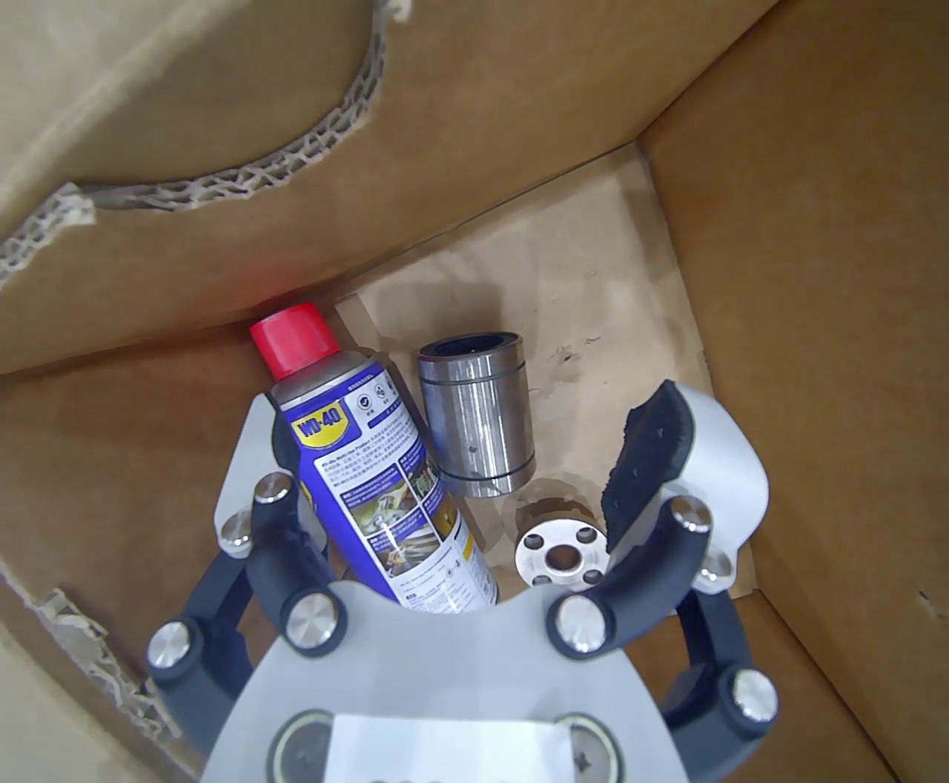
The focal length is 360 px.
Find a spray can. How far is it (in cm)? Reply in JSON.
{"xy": [370, 458], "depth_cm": 15.5}
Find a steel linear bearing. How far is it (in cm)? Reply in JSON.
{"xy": [474, 411], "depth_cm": 15.2}
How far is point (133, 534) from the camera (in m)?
0.106
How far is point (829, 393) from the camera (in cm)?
10.8
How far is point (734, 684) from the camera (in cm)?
5.5
